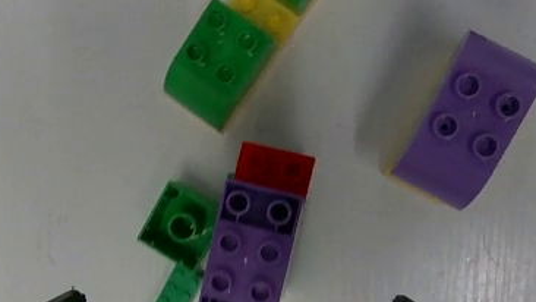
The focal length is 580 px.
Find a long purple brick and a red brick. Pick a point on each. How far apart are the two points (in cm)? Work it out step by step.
Long purple brick: at (252, 264), depth ≈ 22.5 cm
Red brick: at (274, 164), depth ≈ 23.9 cm
Offset across the image ≈ 4.2 cm
Depth offset = 23.9 − 22.5 = 1.4 cm
Distance = √(offset across the image² + depth offset²) = √(4.2² + 1.4²) = 4.4 cm
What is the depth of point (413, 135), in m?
0.22
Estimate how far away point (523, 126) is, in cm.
26.1
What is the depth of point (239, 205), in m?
0.23
